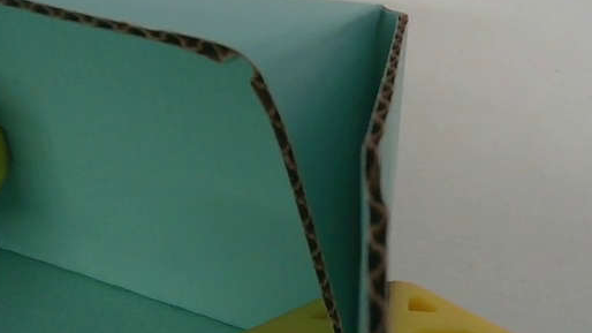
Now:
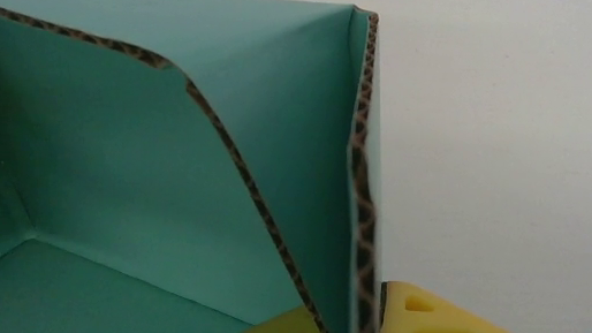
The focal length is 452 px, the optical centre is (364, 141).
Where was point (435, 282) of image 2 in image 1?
hidden
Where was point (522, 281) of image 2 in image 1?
[539, 325]
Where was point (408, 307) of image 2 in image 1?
on the gripper
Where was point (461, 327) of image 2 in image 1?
on the gripper
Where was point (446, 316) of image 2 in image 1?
on the gripper
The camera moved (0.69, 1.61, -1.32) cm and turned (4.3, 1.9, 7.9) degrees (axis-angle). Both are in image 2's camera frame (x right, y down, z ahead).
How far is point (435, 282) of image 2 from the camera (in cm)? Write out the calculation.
In image 1: hidden, so can't triangulate
Depth: about 17.1 cm
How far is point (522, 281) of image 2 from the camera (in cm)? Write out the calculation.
In image 1: (539, 325)
Lens distortion: small
Corrected for the turn = (539, 325) rotated by (-4.3, -1.9, -7.9) degrees = (554, 337)
Shift in y = 337 - 281 = 56 px
Pixels from centre = 337 - 141 = 196 px
Depth = (focal length * move down - pixels from centre * move ahead) / shift = (452 * 1.61 - 196 * (-1.32)) / 56 = (727.72 - (-258.72)) / 56 = 986.44 / 56 = 17.6 cm
